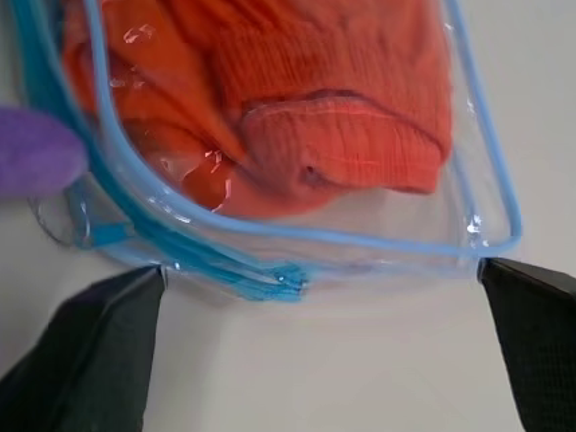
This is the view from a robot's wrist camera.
- Does the surface at (414, 99) lie farther from the camera than the surface at (188, 65)?
(1) No
(2) Yes
- (2) Yes
- How much further from the lens than the surface at (116, 333) is the orange cloth at (281, 63)?
(1) 0.055 meters
(2) 0.094 meters
- (2) 0.094 meters
- distance camera the surface at (120, 218)
(1) 0.152 meters
(2) 0.288 meters
- (1) 0.152 meters
